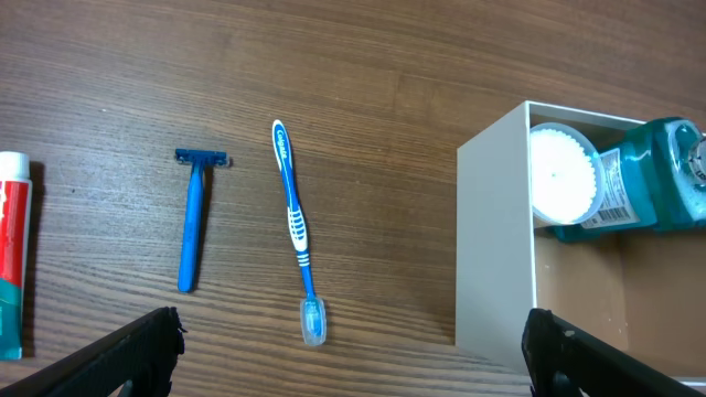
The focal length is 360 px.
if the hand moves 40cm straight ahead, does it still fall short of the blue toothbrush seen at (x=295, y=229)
Nope
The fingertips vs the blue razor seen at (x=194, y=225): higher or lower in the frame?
In the frame, the fingertips appear lower than the blue razor seen at (x=194, y=225).
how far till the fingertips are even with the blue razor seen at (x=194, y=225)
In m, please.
I'd say 0.166m.
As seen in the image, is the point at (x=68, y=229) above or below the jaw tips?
In the image, the point at (x=68, y=229) is above the jaw tips.
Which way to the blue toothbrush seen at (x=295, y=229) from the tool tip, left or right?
Going by the photo, left.
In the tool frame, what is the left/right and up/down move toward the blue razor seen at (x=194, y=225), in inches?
Go 4.8in left and 2.6in down.
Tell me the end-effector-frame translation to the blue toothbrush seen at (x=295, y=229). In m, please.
Move 0.047m left, 0.077m down and 0.179m forward.
